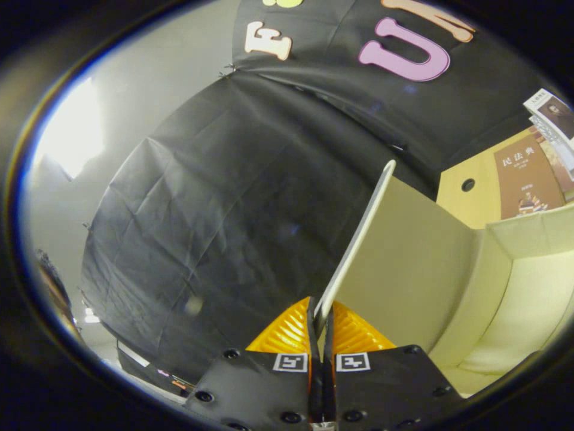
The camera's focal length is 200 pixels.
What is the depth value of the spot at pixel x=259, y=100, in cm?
about 84.1cm

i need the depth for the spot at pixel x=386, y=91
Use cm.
about 59.0cm

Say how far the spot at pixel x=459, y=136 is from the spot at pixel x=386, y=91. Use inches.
about 15.1in

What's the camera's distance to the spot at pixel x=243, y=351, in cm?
about 6.7cm

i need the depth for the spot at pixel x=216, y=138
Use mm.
about 794mm

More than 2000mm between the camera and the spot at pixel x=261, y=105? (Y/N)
N

